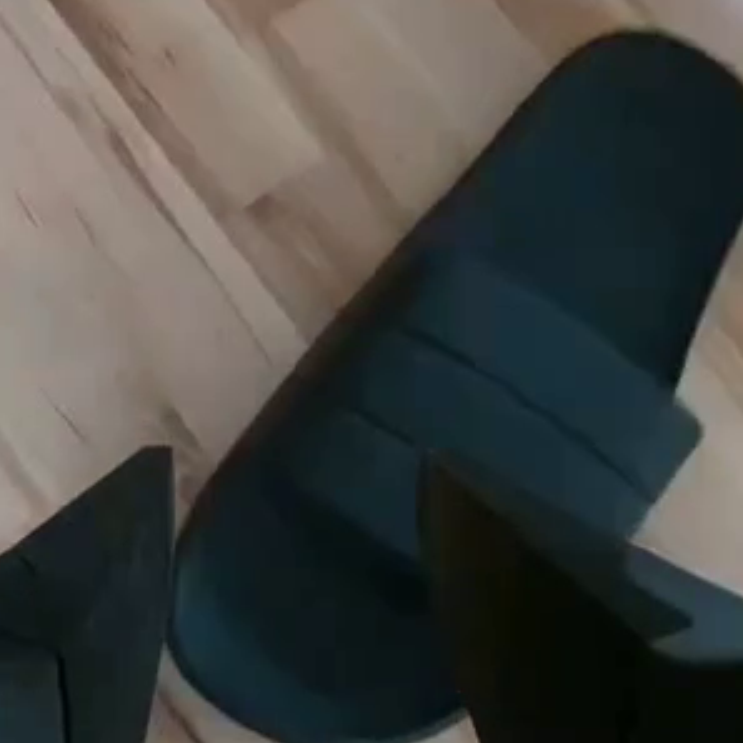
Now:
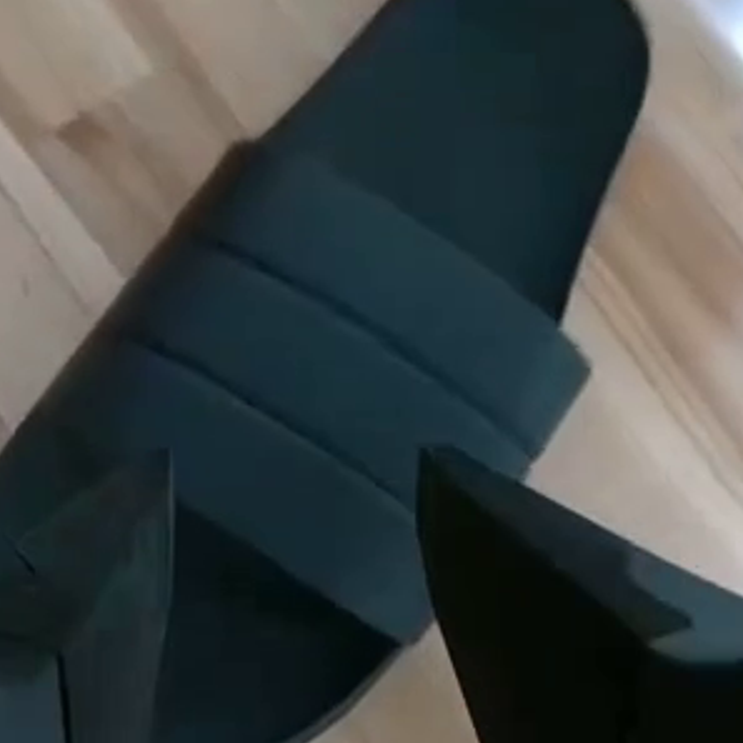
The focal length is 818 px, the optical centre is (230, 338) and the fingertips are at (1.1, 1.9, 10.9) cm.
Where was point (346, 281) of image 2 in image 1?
[493, 349]
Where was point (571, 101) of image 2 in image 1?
[695, 181]
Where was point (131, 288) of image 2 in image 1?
[315, 351]
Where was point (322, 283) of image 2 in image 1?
[472, 350]
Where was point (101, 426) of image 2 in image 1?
[305, 469]
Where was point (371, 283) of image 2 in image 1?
[515, 353]
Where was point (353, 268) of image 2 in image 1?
[500, 339]
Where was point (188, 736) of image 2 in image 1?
[351, 710]
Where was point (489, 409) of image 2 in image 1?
[615, 464]
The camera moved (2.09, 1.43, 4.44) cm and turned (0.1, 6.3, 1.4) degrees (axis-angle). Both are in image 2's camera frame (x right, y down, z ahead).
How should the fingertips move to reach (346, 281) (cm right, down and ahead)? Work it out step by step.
In image 1: (493, 349)
Lens distortion: small
With the camera's turn undone = (493, 349) rotated by (-0.1, -6.3, -1.4) degrees = (397, 345)
Shift in y = 345 - 281 = 64 px
Pixels from centre = 345 - 338 = 7 px
Depth = (focal length * move down - pixels from centre * move ahead) / shift = (818 * 1.43 - 7 * 4.44) / 64 = (1169.74 - 31.08) / 64 = 1138.66 / 64 = 17.8 cm
Right of the camera = (x - centre x) * depth / focal length = (346 - 230) * 17.8 / 818 = 2.5 cm
Down from the camera = (y - centre y) * depth / focal length = (281 - 338) * 17.8 / 818 = -1.2 cm
Offset = (right, down, depth) - fingertips = (2.5, -1.2, 17.8) - (1.1, 1.9, 10.9) = (1.4, -3.1, 6.9) cm
Between the fingers? no
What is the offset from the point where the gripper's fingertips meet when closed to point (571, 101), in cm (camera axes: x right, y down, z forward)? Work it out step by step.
In image 1: (695, 181)
Lens distortion: small
With the camera's turn undone = (695, 181) rotated by (-0.1, -6.3, -1.4) degrees = (579, 181)
Shift in y = 181 - 101 = 80 px
Pixels from centre = 181 - 338 = -157 px
Depth = (focal length * move down - pixels from centre * move ahead) / shift = (818 * 1.43 - (-157) * 4.44) / 80 = (1169.74 - (-697.08)) / 80 = 1866.82 / 80 = 23.3 cm
Right of the camera = (x - centre x) * depth / focal length = (571 - 230) * 23.3 / 818 = 9.7 cm
Down from the camera = (y - centre y) * depth / focal length = (101 - 338) * 23.3 / 818 = -6.8 cm
Offset = (right, down, depth) - fingertips = (9.7, -6.8, 23.3) - (1.1, 1.9, 10.9) = (8.6, -8.7, 12.4) cm
Between the fingers? no
